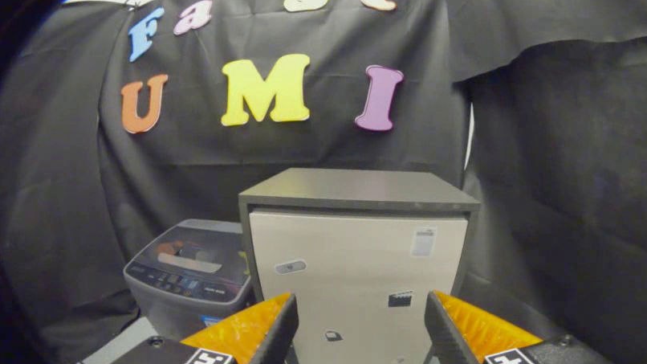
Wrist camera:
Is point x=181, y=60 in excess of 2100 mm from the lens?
Nope.
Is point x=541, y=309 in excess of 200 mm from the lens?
Yep.
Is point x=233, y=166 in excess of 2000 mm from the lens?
Nope.
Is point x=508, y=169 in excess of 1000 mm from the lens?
Nope.
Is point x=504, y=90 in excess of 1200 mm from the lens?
Nope.
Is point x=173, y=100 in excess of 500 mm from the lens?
Yep.
